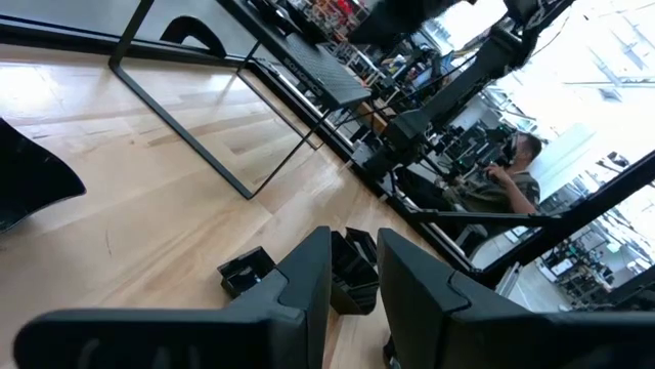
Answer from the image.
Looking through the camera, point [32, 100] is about 0.280 m away.
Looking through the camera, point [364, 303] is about 0.356 m away.
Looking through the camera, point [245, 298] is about 0.061 m away.
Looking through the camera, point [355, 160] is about 0.779 m away.
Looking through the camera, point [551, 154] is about 3.915 m away.
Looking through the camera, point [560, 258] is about 3.420 m away.
